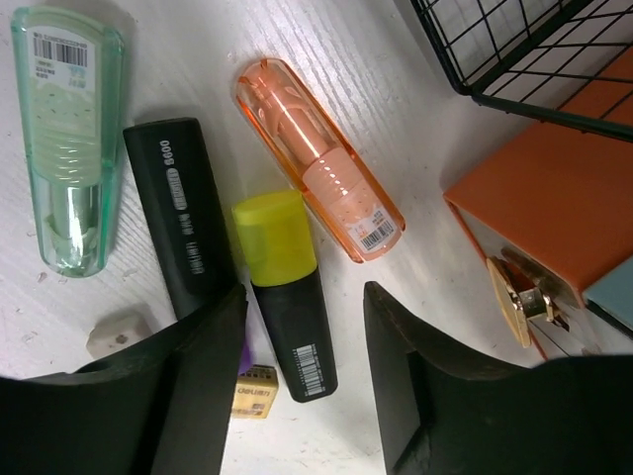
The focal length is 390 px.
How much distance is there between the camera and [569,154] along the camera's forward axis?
0.428 feet

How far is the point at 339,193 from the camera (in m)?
0.142

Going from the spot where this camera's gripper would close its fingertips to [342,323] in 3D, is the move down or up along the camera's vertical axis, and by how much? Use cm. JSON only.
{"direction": "down", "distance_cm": 2.0}

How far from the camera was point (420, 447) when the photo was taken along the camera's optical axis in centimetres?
6.7

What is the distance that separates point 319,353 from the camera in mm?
173

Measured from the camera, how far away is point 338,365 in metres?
0.198

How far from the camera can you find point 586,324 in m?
0.108

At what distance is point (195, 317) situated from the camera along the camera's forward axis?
10.7 cm

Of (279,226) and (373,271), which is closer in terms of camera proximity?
(279,226)

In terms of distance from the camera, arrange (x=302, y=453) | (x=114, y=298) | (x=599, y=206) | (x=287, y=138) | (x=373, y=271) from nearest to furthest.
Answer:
1. (x=599, y=206)
2. (x=287, y=138)
3. (x=114, y=298)
4. (x=373, y=271)
5. (x=302, y=453)

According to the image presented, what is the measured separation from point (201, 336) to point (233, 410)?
0.103 meters

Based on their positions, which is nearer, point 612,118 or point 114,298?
point 612,118

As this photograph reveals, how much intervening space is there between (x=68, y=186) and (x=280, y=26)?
85mm

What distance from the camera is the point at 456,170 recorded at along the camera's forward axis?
0.164 m

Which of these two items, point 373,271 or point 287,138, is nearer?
point 287,138

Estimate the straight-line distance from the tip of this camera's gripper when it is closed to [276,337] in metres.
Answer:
0.030

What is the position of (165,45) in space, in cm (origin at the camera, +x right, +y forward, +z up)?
(-4.8, 12.2, 6.2)

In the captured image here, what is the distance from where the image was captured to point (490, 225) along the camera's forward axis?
0.132 meters

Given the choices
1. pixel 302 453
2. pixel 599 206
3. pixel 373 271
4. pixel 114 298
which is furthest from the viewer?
pixel 302 453

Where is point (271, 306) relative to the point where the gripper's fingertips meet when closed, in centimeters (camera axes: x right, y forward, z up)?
(-1.3, 0.7, -0.7)

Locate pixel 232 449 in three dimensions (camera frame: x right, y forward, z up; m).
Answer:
(-0.046, 0.209, -0.113)

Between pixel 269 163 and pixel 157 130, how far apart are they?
0.040 meters

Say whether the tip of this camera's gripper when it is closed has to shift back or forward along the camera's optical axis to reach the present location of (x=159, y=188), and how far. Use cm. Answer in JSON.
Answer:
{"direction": "back", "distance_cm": 2.0}

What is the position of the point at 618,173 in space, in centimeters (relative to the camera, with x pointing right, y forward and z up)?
(8.8, 11.3, 2.0)

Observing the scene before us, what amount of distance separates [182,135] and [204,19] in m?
0.036

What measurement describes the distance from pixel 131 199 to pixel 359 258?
0.089 m

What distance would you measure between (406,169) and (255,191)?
6.1 centimetres
